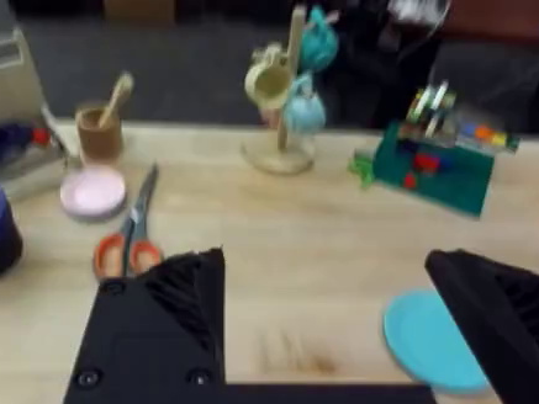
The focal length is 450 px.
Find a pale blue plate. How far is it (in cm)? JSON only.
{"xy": [423, 338], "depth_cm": 46.1}
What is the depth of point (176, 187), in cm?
60.1
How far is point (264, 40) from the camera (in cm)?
295.5
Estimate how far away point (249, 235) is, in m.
0.547
